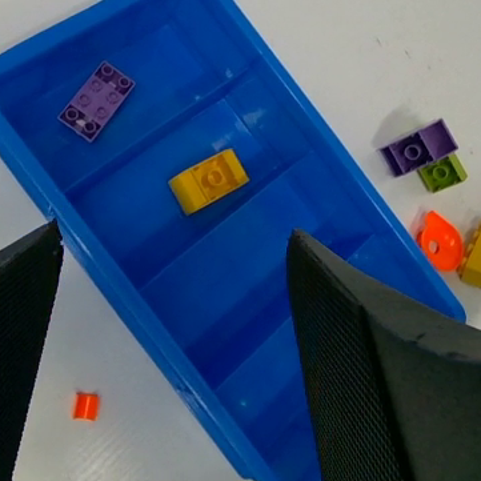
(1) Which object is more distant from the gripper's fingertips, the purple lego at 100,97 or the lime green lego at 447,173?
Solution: lime green lego
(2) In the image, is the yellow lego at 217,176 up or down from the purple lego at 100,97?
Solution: down
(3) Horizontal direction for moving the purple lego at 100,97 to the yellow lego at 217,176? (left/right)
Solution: right
